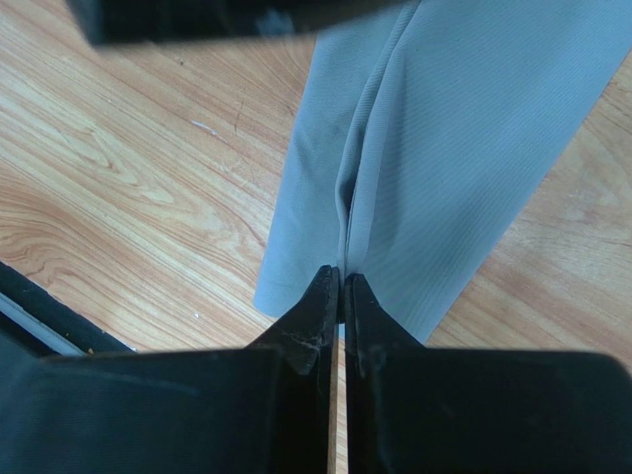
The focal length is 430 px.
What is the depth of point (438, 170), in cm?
15.3
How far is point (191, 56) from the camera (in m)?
0.173
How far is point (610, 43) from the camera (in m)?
0.133
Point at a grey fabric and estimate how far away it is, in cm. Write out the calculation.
Pixel: (455, 84)
Endpoints: (313, 57), (527, 200)
Size in pixels = √((527 − 313)² + (200 − 57)²) = 257 px
True size ≈ 9.3 cm
Distance from the camera = focal length × true size / size in pixels = 430 × 9.3 / 257 = 15.6 cm
